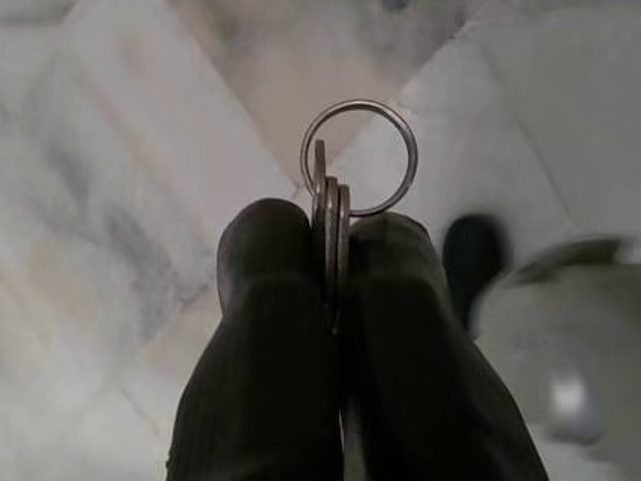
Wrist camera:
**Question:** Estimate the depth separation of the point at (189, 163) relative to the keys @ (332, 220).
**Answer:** 553 millimeters

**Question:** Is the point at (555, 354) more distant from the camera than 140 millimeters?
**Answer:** Yes

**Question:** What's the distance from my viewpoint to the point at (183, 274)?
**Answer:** 659 millimeters

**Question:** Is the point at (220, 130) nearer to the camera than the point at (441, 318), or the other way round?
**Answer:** The point at (441, 318)

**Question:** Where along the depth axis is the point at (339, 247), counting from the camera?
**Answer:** 85 millimeters

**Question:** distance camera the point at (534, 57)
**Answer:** 580 millimeters

